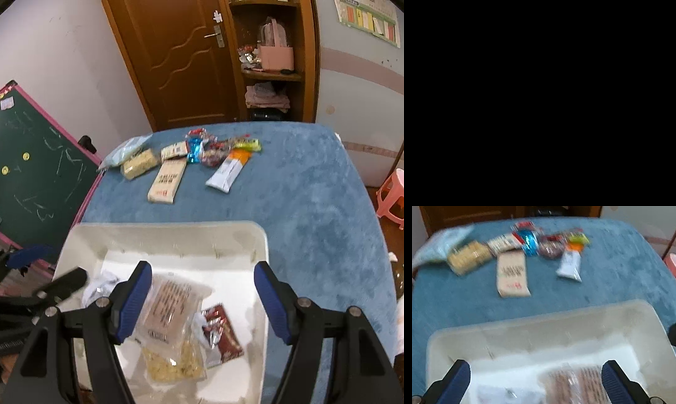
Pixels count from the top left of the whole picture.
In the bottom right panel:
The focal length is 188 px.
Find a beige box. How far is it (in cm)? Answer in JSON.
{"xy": [512, 278], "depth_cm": 36.0}
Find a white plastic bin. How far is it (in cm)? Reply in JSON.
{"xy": [535, 319], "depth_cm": 23.6}
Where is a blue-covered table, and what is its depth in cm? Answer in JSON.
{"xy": [611, 277], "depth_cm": 39.3}
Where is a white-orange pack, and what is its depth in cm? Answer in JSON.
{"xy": [570, 261], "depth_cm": 38.7}
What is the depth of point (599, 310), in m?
0.25
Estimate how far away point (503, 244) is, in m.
0.42
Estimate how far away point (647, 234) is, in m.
1.08
